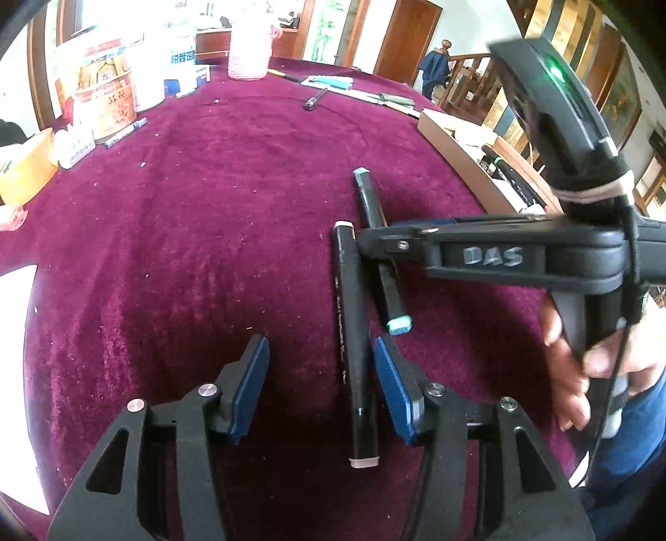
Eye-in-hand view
Of the spot at pixel (512, 249) and the spot at pixel (313, 184), which one is farther from the camera? the spot at pixel (313, 184)
How far apart are the spot at pixel (313, 184) and the spot at pixel (260, 175) in real space, point to point? roughly 4.5 cm
Need depth of the spot at pixel (389, 133) from the camera. roughly 31.3 cm
how far away is the spot at pixel (391, 119) from the camera in this shot roughly 35.4 cm
distance camera the spot at pixel (260, 175) roughly 20.1 cm
